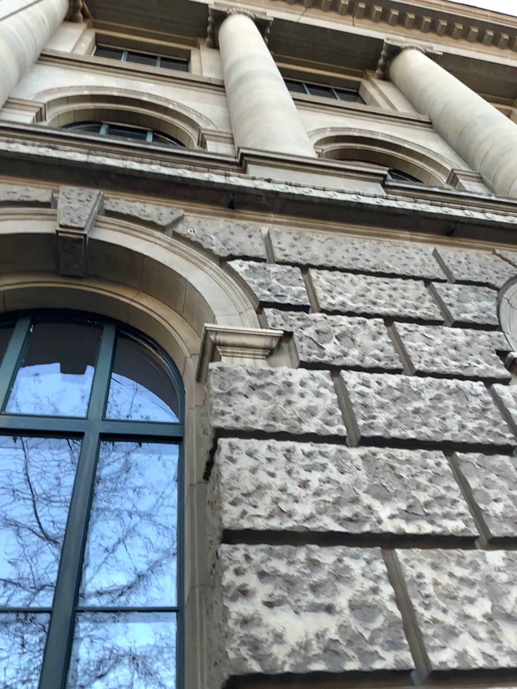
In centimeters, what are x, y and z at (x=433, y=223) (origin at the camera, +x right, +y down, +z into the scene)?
(143, -93, 464)

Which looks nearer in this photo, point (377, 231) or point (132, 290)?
point (132, 290)

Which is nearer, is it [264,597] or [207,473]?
[264,597]

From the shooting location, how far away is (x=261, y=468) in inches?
94.6

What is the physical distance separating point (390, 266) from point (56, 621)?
2.94m

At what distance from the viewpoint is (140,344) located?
4.24 metres

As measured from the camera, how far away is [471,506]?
248cm

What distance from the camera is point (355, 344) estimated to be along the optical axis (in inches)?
127

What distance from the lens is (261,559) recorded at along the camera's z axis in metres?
2.07

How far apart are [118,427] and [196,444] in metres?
0.62

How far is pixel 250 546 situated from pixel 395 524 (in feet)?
2.07

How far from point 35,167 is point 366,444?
10.1 ft

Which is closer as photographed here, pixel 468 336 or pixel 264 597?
pixel 264 597

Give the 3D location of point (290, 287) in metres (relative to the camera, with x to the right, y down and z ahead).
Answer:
(0.21, -0.31, 3.57)

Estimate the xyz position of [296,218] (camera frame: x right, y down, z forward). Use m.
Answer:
(0.30, -0.92, 4.37)

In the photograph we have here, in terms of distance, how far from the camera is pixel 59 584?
8.31ft

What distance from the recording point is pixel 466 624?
80.7 inches

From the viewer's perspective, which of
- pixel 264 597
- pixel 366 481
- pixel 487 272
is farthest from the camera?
pixel 487 272

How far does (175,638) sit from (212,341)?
56.0 inches

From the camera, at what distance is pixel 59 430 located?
314 centimetres

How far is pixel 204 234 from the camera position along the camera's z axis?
390 centimetres

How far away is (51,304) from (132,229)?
2.39 feet

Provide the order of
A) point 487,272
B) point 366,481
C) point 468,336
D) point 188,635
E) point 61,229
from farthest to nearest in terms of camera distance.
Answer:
point 487,272 > point 61,229 > point 468,336 > point 366,481 > point 188,635
